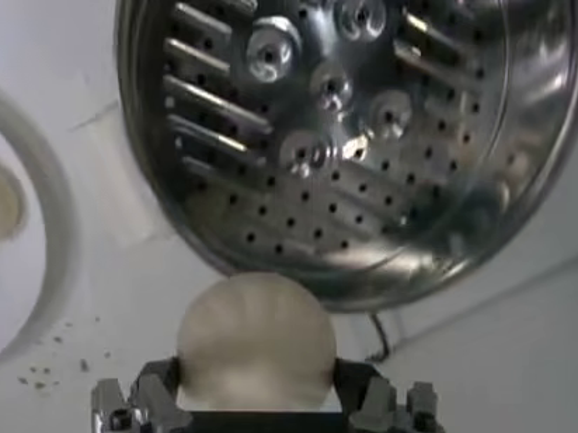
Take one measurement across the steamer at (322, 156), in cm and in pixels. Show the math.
True span ≈ 28.7 cm
Endpoints: (133, 156), (566, 156)
Apparent span = 566 − 133 = 433 px
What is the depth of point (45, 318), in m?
0.51
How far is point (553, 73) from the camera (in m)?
0.30
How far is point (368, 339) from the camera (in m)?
0.57
